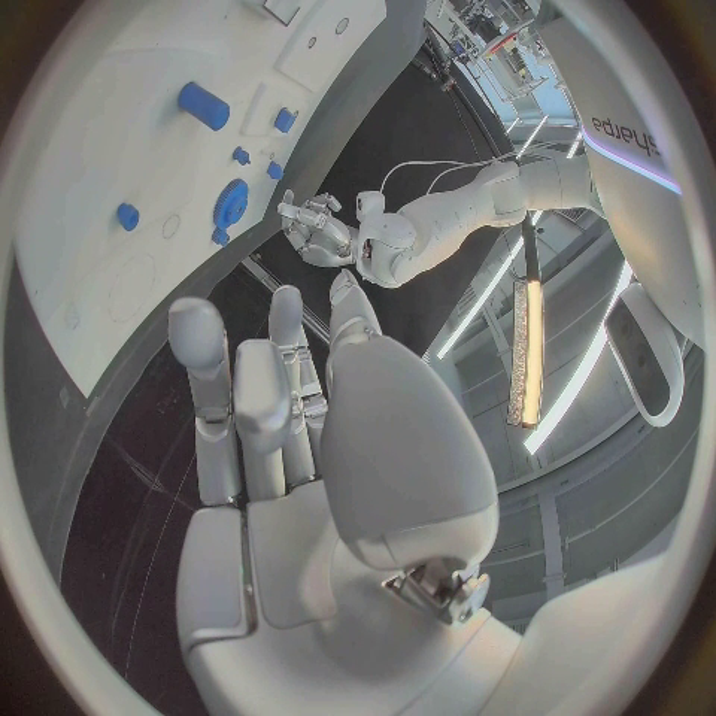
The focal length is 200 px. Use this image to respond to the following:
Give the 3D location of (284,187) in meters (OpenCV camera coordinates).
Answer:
(-0.157, -0.318, 0.393)

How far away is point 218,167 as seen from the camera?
0.164 meters

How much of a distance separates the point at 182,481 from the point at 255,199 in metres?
0.904

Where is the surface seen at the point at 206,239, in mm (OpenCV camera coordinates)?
(-218, -142, 238)

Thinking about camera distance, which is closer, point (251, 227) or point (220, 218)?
point (220, 218)

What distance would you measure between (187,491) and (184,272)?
825mm

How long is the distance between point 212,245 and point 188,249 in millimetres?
66

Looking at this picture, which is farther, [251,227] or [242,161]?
[251,227]

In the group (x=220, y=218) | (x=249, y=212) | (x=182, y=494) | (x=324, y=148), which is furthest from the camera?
(x=182, y=494)

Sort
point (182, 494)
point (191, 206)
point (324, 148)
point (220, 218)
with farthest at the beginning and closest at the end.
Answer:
point (182, 494)
point (324, 148)
point (220, 218)
point (191, 206)

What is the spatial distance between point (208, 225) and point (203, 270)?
0.097m

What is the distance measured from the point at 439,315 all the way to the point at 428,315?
0.095 meters

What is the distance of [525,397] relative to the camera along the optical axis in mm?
478

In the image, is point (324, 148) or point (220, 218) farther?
point (324, 148)

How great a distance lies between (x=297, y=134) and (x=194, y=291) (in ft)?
0.959

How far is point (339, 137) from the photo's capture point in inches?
18.09

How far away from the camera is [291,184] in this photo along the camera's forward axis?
421mm

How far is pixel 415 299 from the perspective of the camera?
1.310 m

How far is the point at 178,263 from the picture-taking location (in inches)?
7.86

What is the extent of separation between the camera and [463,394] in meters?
2.837

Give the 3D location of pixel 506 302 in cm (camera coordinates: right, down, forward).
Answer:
(233.2, -67.0, 248.4)

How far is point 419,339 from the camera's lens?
1.490m

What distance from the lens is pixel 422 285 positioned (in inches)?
49.83
